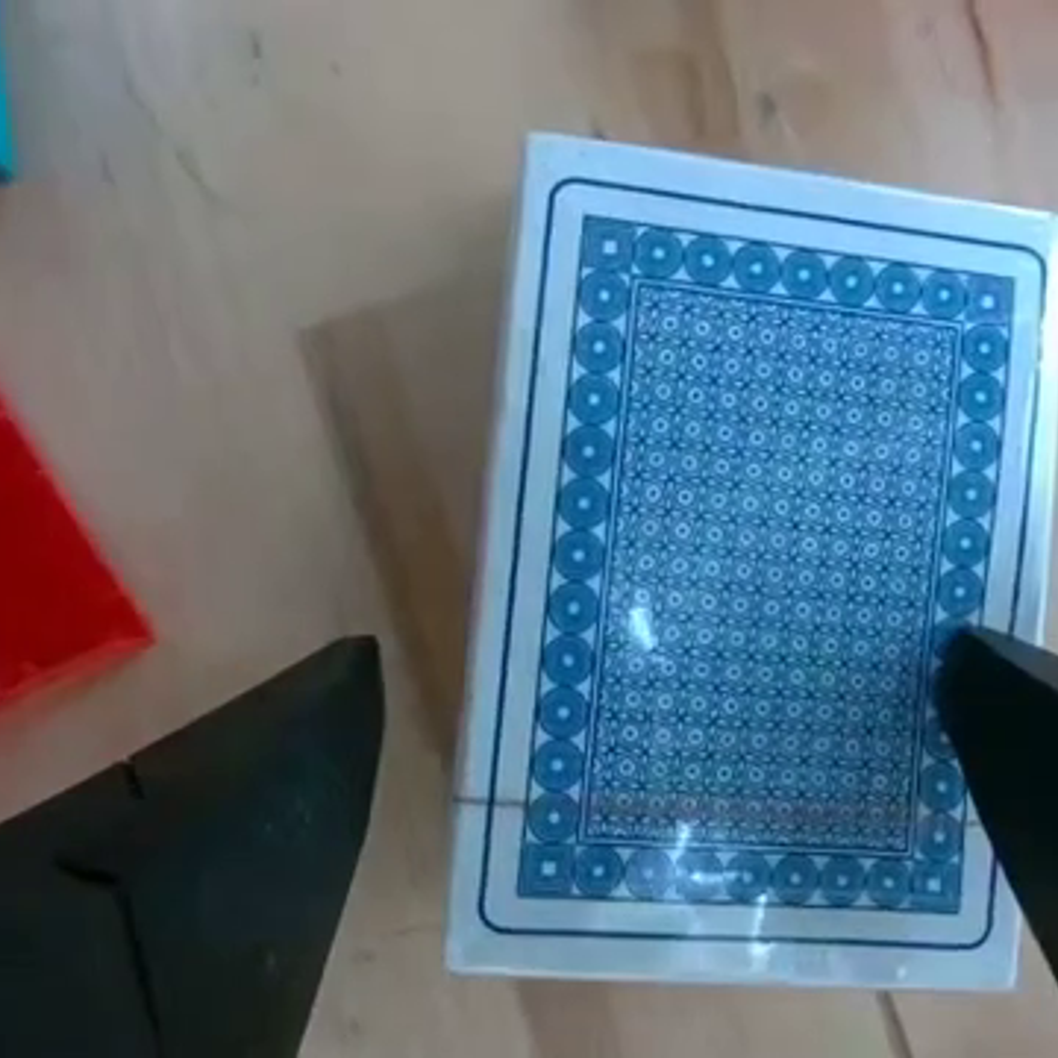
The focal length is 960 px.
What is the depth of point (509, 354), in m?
0.10
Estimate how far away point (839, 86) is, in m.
0.12
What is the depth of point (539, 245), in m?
0.10
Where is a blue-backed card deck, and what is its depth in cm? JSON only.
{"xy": [771, 465], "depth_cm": 10.3}
